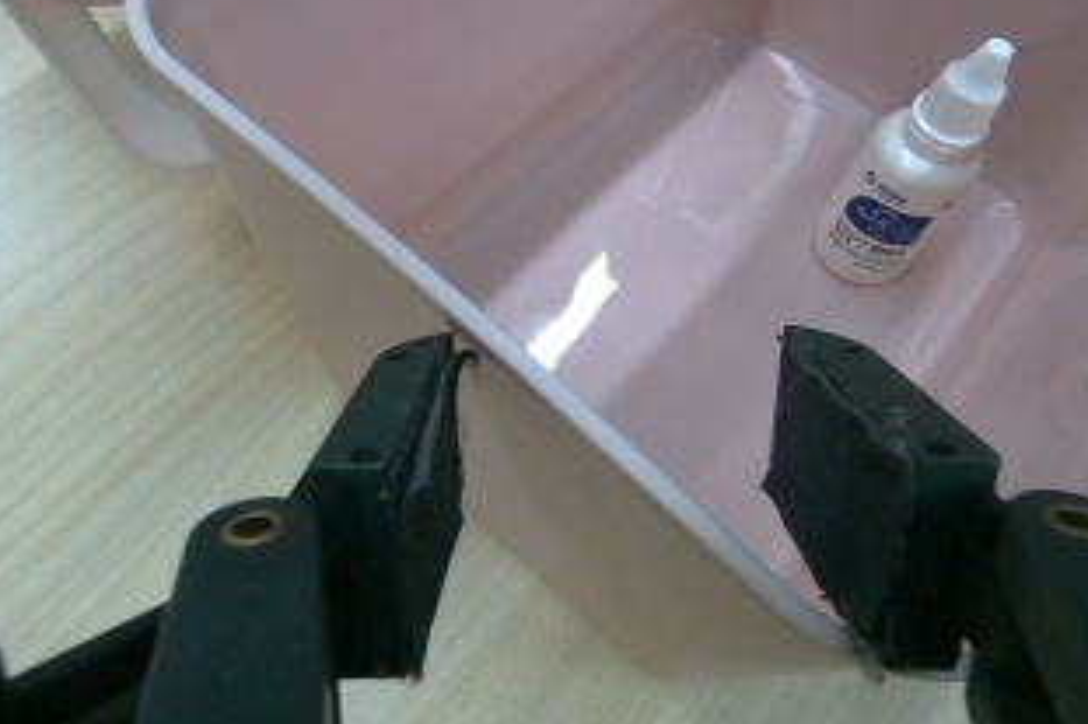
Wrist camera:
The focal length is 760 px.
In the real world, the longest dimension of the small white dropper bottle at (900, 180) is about 3.2 in.
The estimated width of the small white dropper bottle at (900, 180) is 1.2 in.
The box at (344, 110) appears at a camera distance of 7.6 in.
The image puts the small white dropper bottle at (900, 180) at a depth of 8.3 in.
